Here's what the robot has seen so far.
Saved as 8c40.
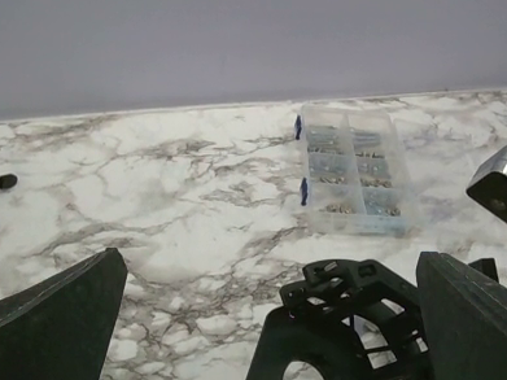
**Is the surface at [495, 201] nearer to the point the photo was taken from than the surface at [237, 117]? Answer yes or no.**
Yes

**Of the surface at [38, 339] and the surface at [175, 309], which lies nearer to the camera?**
The surface at [38, 339]

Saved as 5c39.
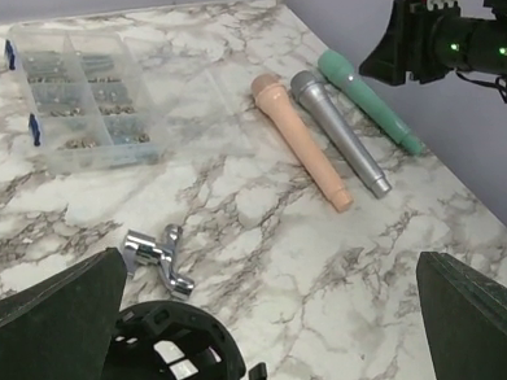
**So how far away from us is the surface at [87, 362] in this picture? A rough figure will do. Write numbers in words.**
Twelve centimetres

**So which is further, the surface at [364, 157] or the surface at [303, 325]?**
The surface at [364, 157]

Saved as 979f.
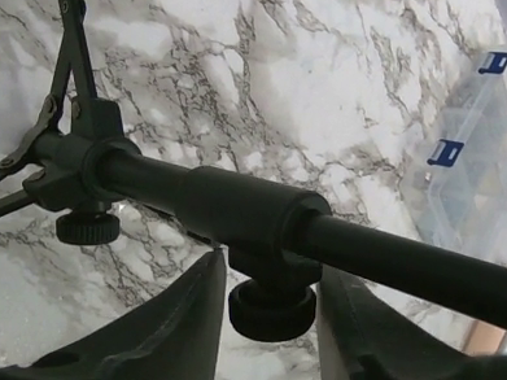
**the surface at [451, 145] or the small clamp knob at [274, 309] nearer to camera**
The small clamp knob at [274, 309]

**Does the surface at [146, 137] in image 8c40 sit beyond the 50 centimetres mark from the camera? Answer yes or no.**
Yes

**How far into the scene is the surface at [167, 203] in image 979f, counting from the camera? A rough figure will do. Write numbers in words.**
Fourteen centimetres

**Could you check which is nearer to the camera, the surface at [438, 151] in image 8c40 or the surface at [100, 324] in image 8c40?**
The surface at [100, 324] in image 8c40

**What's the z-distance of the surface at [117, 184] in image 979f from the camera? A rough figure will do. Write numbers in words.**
Seventeen centimetres

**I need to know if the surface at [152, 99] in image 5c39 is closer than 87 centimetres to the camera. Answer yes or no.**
Yes

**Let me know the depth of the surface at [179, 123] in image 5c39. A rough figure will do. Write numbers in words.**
Sixty-eight centimetres

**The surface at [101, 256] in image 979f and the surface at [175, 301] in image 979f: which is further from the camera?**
The surface at [101, 256] in image 979f

